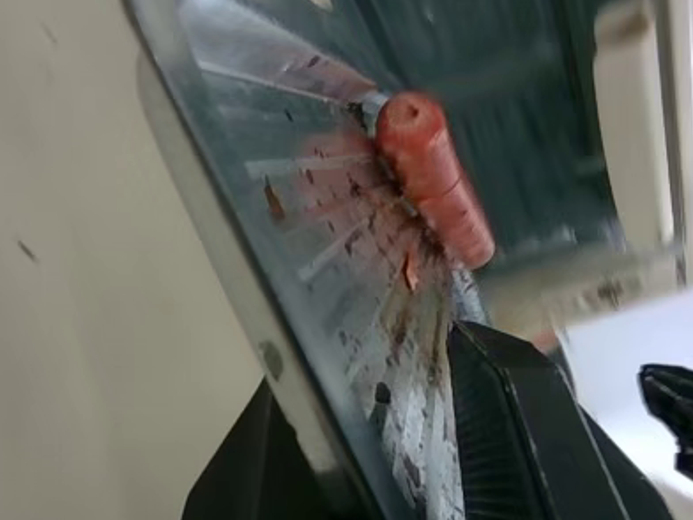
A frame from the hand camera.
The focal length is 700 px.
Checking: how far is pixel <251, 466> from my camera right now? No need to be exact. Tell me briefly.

3 inches, roughly.

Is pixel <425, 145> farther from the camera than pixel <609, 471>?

yes

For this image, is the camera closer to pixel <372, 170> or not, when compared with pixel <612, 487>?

no

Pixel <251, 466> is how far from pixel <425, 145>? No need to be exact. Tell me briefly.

About 3 inches, straight-line.

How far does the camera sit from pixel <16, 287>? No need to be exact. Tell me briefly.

Looks like 5 inches.

